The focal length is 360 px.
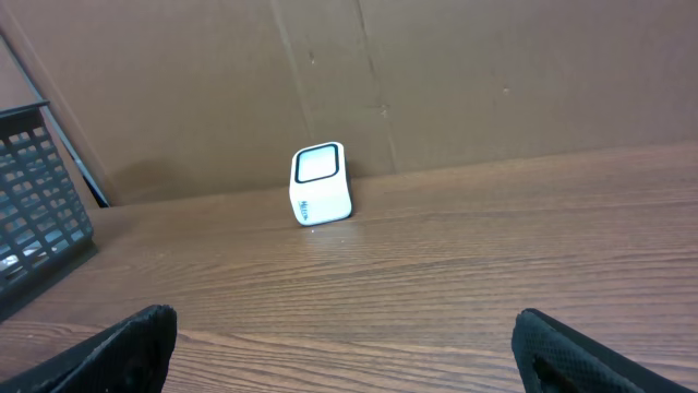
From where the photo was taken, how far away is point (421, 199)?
1.774ft

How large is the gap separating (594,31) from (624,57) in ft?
0.179

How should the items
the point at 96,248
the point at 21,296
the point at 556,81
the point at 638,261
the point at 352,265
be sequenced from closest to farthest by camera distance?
the point at 638,261, the point at 352,265, the point at 556,81, the point at 21,296, the point at 96,248

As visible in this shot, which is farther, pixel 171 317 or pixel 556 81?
pixel 556 81

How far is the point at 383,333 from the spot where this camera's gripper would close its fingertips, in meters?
0.254

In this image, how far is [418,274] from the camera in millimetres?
390

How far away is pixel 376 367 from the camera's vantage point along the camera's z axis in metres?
0.297

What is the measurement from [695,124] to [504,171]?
25.2 centimetres

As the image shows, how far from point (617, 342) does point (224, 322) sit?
0.369 meters

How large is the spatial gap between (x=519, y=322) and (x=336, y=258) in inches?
14.73

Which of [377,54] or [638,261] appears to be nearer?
[638,261]

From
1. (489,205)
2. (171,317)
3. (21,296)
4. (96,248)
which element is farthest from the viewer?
(96,248)

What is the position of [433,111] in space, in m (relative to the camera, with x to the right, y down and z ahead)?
(0.145, -0.138, 0.585)

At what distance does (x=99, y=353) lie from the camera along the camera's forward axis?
68 mm

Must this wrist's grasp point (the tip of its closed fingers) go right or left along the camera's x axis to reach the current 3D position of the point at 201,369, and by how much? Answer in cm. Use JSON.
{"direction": "left", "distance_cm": 14.2}

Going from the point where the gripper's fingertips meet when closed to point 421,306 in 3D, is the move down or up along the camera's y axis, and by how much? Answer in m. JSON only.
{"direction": "down", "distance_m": 0.074}

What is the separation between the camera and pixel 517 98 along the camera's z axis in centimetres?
53.7

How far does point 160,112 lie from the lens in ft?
2.500

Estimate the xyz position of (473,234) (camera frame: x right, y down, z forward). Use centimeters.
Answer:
(15.6, 4.7, 43.0)

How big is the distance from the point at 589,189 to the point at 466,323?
274 millimetres

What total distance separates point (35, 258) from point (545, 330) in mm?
733

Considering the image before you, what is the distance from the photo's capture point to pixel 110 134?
842mm

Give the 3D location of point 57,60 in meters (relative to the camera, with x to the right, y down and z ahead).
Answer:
(-0.644, -0.300, 0.782)

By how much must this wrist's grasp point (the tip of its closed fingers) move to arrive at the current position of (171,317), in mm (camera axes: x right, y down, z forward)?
(-47, -2, 0)

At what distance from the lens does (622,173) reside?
1.522ft

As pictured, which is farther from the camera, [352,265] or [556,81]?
[556,81]

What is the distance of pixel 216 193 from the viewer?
823 mm
